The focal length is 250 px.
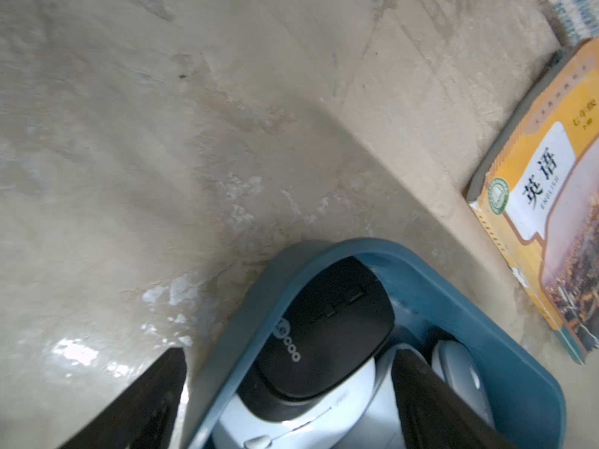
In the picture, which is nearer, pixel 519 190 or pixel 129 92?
pixel 129 92

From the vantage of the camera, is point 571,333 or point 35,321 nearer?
point 35,321

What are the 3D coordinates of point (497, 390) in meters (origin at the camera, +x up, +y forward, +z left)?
(-0.119, 0.200, -0.151)

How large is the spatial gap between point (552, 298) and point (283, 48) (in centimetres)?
32.9

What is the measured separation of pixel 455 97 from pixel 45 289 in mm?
288

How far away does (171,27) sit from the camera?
125 millimetres

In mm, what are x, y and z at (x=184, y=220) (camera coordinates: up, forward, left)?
(2, 138, 64)

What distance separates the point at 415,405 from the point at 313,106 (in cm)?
14.8

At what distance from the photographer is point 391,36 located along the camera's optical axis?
0.174 m

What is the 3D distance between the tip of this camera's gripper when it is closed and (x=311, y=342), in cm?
3.2

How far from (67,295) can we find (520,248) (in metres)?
0.333

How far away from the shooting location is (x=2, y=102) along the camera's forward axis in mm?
105

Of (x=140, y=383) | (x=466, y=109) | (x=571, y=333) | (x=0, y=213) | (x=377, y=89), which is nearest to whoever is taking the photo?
(x=140, y=383)

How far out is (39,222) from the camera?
11.4 centimetres

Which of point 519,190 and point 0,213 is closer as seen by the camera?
point 0,213

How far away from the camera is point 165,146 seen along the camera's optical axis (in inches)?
5.13

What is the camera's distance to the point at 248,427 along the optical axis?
0.443ft

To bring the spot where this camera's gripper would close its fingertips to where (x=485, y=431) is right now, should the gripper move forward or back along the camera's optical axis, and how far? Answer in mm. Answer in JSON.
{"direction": "back", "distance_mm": 35}

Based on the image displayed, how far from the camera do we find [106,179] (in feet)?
0.401

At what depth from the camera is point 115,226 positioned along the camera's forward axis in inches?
4.96

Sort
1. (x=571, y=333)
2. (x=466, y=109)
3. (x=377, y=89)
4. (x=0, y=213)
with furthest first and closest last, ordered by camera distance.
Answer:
(x=571, y=333)
(x=466, y=109)
(x=377, y=89)
(x=0, y=213)

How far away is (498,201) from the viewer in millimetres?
217

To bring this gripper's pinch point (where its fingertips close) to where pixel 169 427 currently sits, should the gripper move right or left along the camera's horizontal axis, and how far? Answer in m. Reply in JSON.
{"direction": "left", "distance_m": 0.040}

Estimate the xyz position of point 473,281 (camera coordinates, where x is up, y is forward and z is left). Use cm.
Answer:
(-4.8, 23.3, -15.6)

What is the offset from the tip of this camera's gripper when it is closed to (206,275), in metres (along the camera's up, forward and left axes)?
(0.020, 0.049, 0.051)

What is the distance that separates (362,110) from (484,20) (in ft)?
0.454

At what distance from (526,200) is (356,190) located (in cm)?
16.9
